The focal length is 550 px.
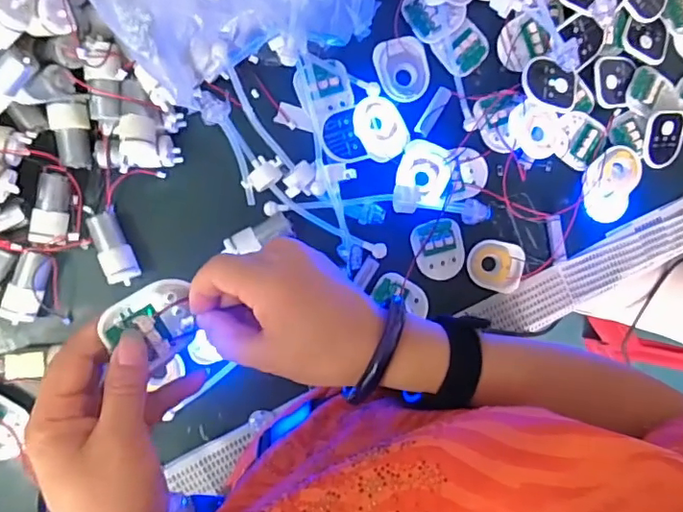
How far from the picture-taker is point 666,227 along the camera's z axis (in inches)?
21.71

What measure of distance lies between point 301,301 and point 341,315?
0.024m

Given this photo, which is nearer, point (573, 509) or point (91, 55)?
point (573, 509)

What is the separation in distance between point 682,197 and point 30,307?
638 mm

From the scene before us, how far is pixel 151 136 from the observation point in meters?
0.481

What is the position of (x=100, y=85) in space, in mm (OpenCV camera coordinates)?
(-191, -137, 476)

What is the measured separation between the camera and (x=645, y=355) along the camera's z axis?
3.616ft

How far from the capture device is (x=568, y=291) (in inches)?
21.48

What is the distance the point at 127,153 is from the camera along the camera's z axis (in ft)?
1.579

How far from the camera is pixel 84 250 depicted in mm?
519

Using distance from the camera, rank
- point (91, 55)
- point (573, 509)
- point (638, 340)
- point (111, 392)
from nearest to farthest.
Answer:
1. point (573, 509)
2. point (111, 392)
3. point (91, 55)
4. point (638, 340)

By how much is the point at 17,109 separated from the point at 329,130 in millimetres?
254

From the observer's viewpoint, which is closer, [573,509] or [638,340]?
[573,509]

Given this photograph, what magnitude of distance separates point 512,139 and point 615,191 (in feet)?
0.408

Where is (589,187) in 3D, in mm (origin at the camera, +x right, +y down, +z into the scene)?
(254, -69, 535)

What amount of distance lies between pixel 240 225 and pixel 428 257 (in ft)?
0.593

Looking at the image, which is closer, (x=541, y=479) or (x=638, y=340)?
(x=541, y=479)

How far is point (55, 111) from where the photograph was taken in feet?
1.611

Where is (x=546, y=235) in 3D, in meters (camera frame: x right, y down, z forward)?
(0.212, -0.020, 0.541)

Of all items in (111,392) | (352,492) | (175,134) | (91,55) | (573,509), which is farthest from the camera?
(175,134)

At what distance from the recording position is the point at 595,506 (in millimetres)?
197

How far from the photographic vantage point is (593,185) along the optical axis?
1.746ft

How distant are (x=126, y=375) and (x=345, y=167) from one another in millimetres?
274
